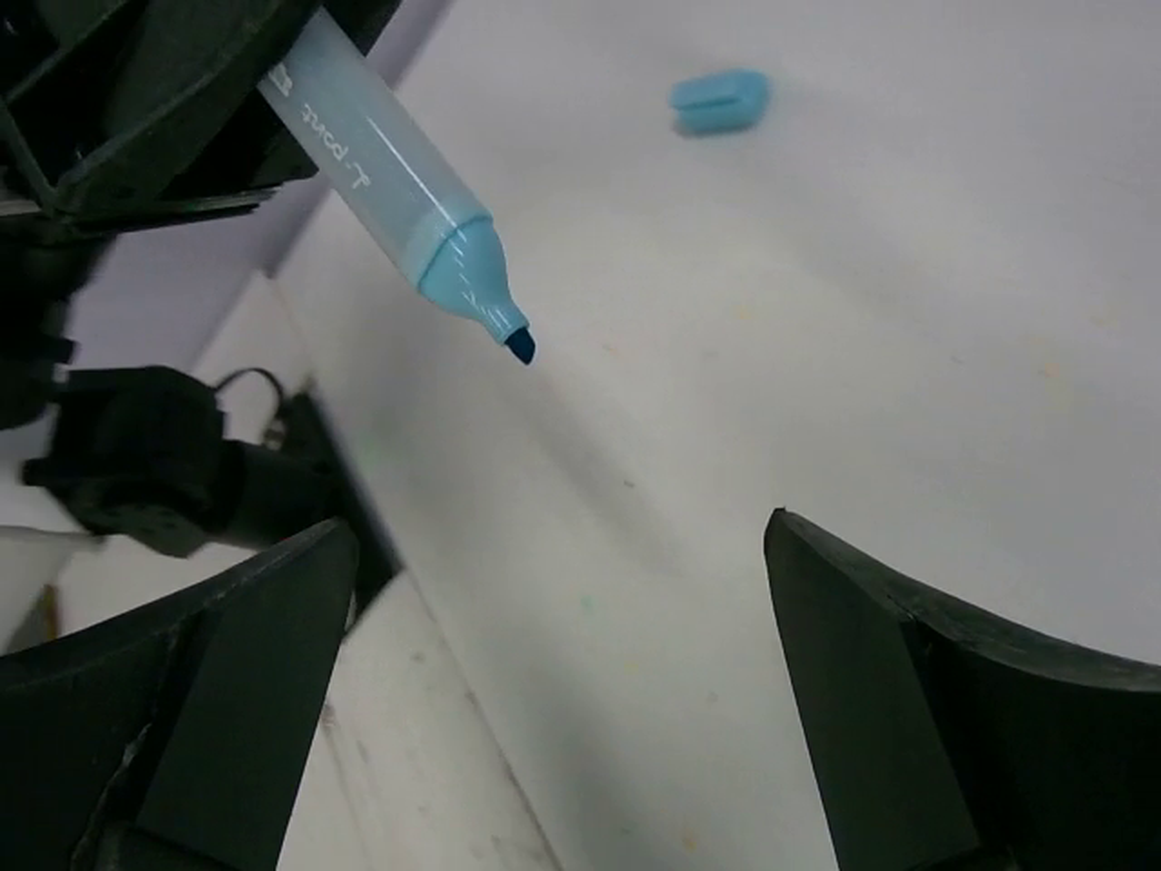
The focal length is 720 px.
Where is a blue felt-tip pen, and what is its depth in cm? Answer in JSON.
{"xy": [332, 100], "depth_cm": 14.1}
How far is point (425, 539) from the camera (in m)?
0.39
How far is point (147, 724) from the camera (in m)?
0.08
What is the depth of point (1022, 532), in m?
0.21
